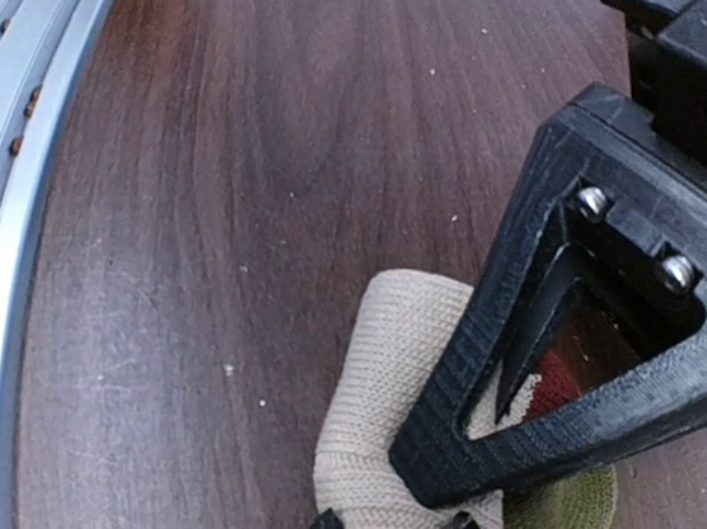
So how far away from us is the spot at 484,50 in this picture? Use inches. Roughly 8.1 in
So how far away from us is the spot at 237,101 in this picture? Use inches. Roughly 6.5 in
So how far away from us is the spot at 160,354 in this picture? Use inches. Roughly 4.8 in
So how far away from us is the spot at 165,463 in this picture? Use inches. Roughly 4.3 in
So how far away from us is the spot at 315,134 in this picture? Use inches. Roughly 6.4 in
